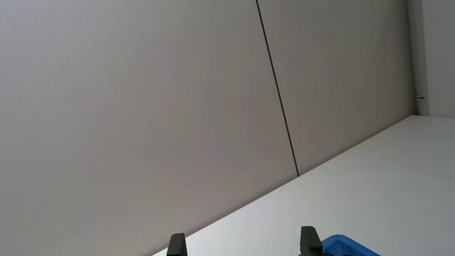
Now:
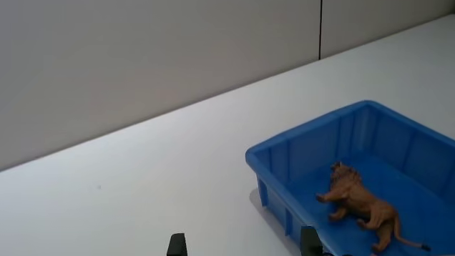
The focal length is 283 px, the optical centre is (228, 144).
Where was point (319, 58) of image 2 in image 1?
[297, 174]
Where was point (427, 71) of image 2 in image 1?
[400, 177]
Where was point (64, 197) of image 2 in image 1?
out of view
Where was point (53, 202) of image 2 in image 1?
out of view
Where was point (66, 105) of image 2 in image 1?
out of view
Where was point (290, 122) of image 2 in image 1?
[274, 255]
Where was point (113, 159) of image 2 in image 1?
out of view
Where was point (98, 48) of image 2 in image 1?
[81, 206]
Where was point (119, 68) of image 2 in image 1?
[102, 220]
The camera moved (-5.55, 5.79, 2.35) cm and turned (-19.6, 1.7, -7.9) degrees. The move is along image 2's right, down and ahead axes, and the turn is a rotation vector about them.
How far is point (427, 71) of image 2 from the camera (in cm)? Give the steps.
Same point in image 1: (400, 177)
Lens distortion: small
Corrected for the turn = (400, 177) rotated by (19.6, -1.7, 7.9) degrees = (390, 102)
Parallax in x = 390 − 427 = -37 px
Pixels from centre = 390 − 228 = 162 px
Depth = (focal length × move right − pixels from centre × move ahead) / parallax = (283 × (-5.55) − 162 × 2.35) / (-37) = (-1570.65 − 380.7) / (-37) = -1951.35 / (-37) = 52.7 cm
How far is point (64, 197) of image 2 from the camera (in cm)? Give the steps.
Same point in image 1: out of view, so can't triangulate
Estimated depth ≈ 37.9 cm
